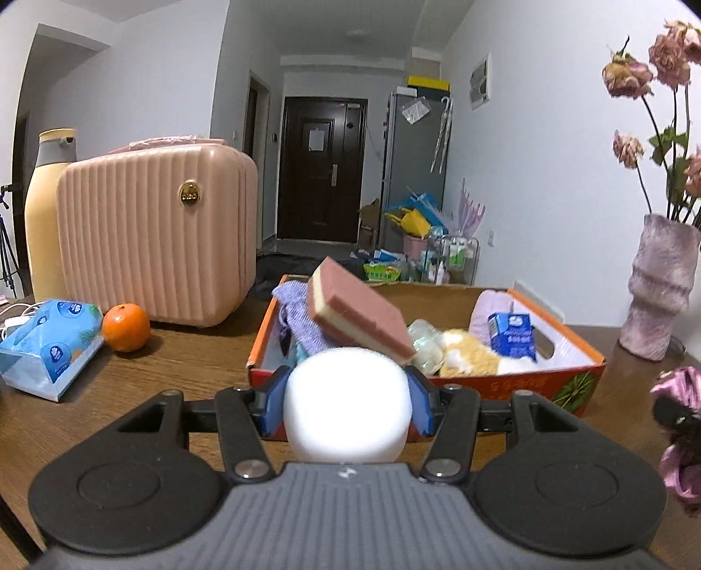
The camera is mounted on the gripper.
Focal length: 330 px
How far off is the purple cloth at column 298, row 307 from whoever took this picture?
Somewhere near 30.2 cm.

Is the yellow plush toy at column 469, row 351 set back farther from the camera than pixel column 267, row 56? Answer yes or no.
No

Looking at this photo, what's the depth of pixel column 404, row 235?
273.7 cm or so.

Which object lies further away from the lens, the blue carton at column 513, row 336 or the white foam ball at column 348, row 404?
The blue carton, I'd say.

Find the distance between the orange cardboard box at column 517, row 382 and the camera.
Approximately 23.6 cm.

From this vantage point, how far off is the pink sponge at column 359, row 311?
Estimated at 26.1 cm.

